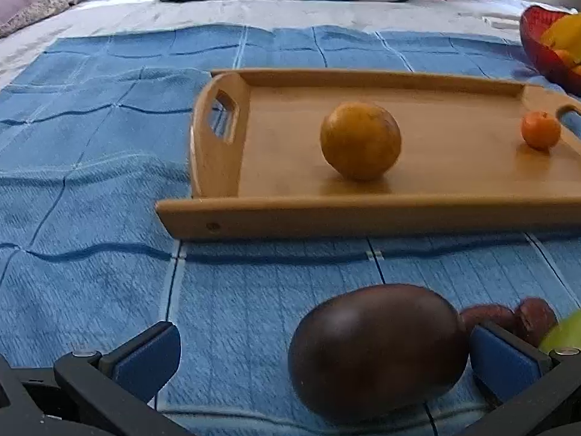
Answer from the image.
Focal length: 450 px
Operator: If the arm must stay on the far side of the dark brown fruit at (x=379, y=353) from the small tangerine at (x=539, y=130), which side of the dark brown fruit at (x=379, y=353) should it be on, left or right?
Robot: left
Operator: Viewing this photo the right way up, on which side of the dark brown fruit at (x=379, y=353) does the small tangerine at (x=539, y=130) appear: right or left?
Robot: right
